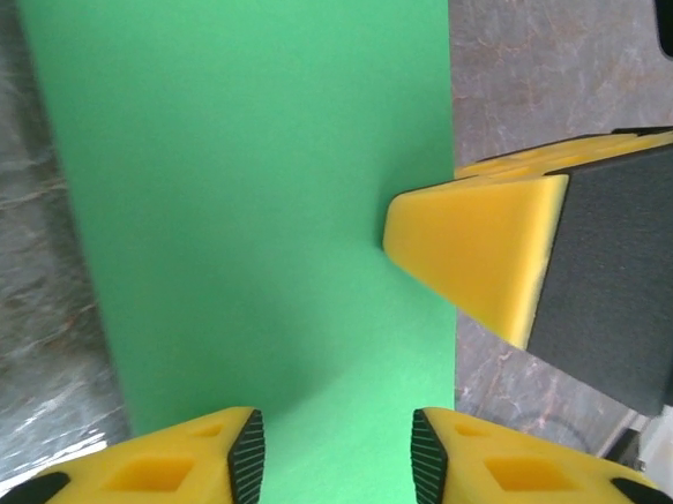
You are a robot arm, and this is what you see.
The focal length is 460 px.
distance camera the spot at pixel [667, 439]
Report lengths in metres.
0.553 m
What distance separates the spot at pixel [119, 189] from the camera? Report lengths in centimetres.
9.4 cm
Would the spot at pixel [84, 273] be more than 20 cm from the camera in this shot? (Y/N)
N
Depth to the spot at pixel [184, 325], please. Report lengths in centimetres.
10.0 cm
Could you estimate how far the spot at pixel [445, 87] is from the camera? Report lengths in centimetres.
12.4 cm
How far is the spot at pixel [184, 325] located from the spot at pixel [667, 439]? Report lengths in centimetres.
66.7 cm
